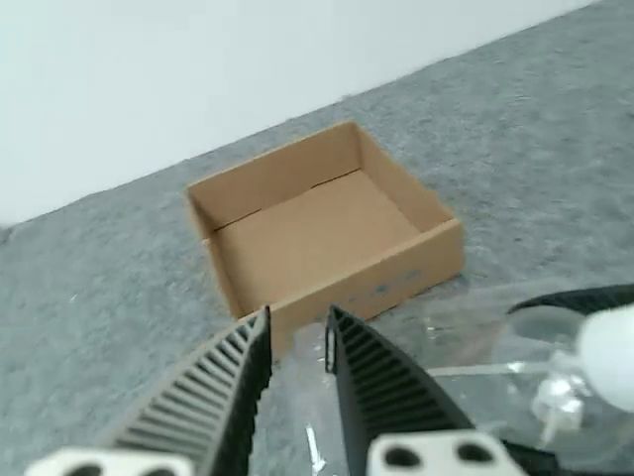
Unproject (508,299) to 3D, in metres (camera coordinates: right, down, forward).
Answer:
(0.126, 0.039, 0.292)

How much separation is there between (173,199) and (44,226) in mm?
136

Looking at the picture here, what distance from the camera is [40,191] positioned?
1.491 feet

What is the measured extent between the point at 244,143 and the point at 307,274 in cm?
21.5

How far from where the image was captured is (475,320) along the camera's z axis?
0.287 meters

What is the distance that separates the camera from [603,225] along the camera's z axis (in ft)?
1.047

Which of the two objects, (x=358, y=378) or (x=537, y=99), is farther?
(x=537, y=99)

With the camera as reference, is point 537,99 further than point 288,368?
Yes

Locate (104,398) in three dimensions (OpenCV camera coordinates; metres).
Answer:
(-0.141, 0.106, 0.300)

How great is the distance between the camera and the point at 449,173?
392 mm

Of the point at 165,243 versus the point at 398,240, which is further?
the point at 165,243

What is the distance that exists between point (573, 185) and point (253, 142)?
311 millimetres

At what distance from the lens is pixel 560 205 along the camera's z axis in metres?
0.340

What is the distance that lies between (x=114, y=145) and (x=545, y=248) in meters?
0.404

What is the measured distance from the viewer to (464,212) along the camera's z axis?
0.355 meters

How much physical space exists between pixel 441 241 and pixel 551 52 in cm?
35.8

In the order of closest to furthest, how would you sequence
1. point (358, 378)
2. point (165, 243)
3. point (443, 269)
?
1. point (358, 378)
2. point (443, 269)
3. point (165, 243)

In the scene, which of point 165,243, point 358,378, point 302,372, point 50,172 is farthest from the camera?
point 50,172

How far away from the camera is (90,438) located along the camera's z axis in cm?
28.1

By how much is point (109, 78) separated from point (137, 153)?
0.257 ft

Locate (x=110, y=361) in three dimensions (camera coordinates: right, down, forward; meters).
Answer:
(-0.146, 0.087, 0.320)

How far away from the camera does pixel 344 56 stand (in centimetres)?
48.8

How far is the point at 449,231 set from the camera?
277 mm
